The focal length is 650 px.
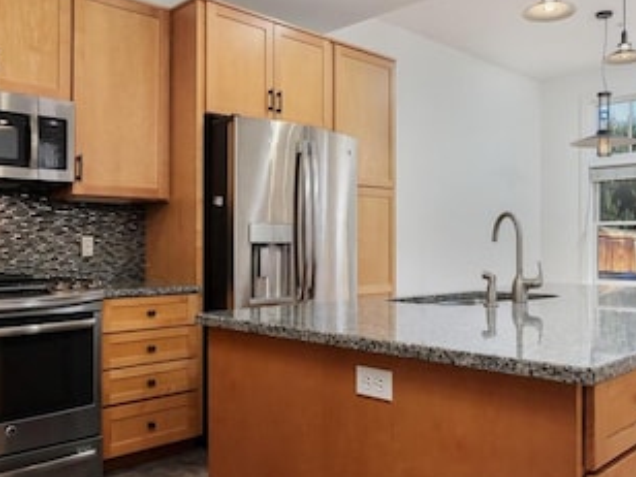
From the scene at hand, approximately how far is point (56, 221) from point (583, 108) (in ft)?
17.6

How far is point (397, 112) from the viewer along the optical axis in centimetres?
518

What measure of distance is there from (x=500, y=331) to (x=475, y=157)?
4.77 m

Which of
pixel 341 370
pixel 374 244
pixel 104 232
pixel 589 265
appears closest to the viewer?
pixel 341 370

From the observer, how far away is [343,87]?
4.16 meters

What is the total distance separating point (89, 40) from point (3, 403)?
1734 millimetres

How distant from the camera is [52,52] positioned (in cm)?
317

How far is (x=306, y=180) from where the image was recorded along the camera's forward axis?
3632 millimetres

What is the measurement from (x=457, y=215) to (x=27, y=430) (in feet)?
13.3

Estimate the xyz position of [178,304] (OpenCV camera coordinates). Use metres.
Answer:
(-0.68, 0.32, 3.34)

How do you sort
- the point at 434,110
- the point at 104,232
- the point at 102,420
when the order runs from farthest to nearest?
the point at 434,110
the point at 104,232
the point at 102,420

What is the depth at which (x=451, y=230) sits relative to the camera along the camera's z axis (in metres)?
5.81

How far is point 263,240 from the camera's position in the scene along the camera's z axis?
3.45 m

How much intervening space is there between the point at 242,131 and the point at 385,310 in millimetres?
1691

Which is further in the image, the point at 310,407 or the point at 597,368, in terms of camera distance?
the point at 310,407

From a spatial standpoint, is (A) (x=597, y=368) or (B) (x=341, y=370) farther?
(B) (x=341, y=370)

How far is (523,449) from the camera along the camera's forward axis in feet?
4.13

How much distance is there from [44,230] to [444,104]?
360cm

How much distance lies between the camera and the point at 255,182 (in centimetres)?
340

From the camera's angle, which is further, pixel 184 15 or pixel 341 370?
pixel 184 15

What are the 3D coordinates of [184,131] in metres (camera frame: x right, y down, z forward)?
(-0.69, -0.57, 3.48)

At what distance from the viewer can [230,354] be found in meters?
1.90

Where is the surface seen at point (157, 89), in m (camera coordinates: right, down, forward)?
(-0.85, -0.80, 3.55)
